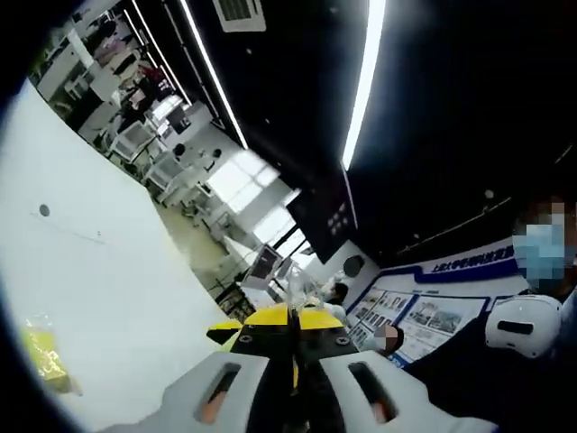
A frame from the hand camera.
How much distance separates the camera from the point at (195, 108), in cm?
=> About 512 cm.
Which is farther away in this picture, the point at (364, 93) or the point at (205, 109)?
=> Probably the point at (205, 109).
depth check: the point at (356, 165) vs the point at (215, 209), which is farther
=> The point at (215, 209) is further away.
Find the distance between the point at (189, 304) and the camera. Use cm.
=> The point at (189, 304) sits about 54 cm away.
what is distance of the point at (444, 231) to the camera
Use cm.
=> Approximately 225 cm.
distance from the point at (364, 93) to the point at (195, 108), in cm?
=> Roughly 601 cm in a straight line.
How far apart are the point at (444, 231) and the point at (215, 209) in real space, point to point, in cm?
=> ~505 cm
